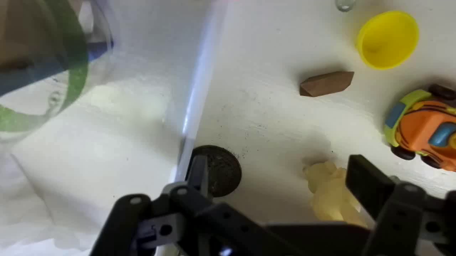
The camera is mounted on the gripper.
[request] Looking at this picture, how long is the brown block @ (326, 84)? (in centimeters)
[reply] In the real world, the longest dimension of the brown block @ (326, 84) is about 6.5 centimeters.
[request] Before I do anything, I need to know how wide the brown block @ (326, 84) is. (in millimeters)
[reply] The span of the brown block @ (326, 84) from edge to edge is 26 millimeters.
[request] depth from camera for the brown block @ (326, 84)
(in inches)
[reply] The brown block @ (326, 84) is at a depth of 12.8 inches.
